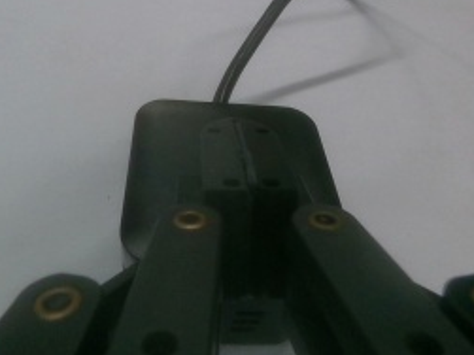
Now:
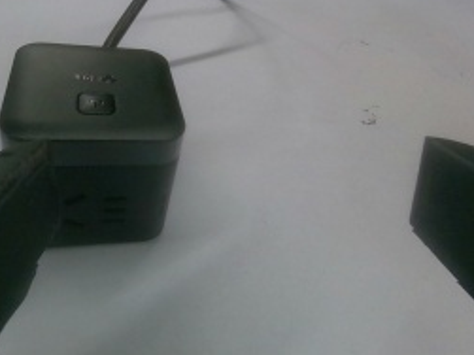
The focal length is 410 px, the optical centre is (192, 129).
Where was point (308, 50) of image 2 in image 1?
[460, 66]
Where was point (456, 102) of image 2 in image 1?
out of view
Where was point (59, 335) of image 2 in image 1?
out of view
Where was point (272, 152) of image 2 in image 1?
[426, 215]
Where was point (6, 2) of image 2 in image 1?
[114, 11]
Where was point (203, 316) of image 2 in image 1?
out of view
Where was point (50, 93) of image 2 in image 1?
[179, 181]
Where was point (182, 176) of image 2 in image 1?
hidden
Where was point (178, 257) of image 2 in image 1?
out of view
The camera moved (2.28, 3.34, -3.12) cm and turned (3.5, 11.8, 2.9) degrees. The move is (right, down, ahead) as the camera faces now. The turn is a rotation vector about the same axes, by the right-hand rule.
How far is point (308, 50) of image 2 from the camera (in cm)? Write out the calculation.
Same point in image 1: (460, 66)
Lens distortion: small
Without the rotation = (460, 66) rotated by (-3.5, -11.8, -2.9) degrees = (349, 86)
Disparity in x = 349 − 308 = 41 px
Pixels from centre = 349 − 192 = 157 px
Depth = (focal length × move right − pixels from centre × move ahead) ÷ disparity = (410 × 2.28 − 157 × (-3.12)) ÷ 41 = (934.8 − (-489.84)) ÷ 41 = 1424.64 ÷ 41 = 34.7 cm
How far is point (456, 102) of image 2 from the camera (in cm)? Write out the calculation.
Same point in image 1: out of view, so can't triangulate
Depth by eye ≈ 31.4 cm
